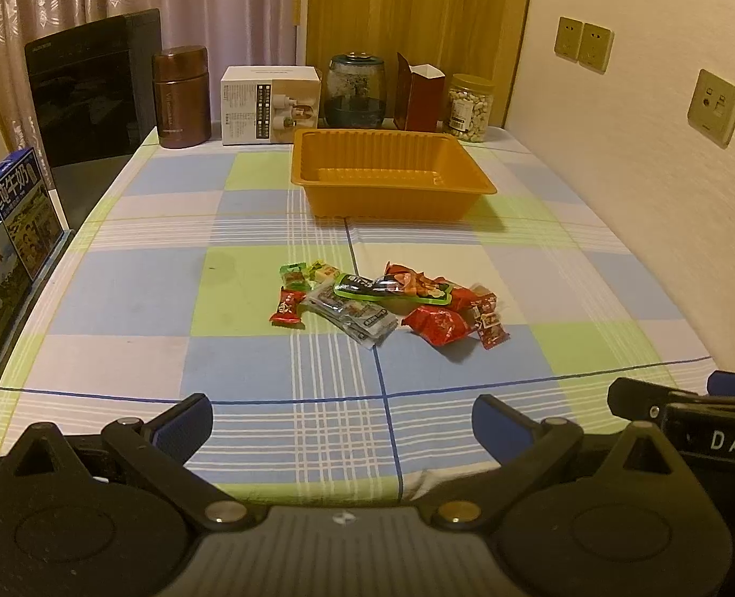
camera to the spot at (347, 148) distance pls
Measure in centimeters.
63.7cm

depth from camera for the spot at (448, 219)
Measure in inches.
21.8in

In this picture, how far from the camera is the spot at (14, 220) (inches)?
25.2in

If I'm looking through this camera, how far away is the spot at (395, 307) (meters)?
0.415m

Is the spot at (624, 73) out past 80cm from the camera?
no

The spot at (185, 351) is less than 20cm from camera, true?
no

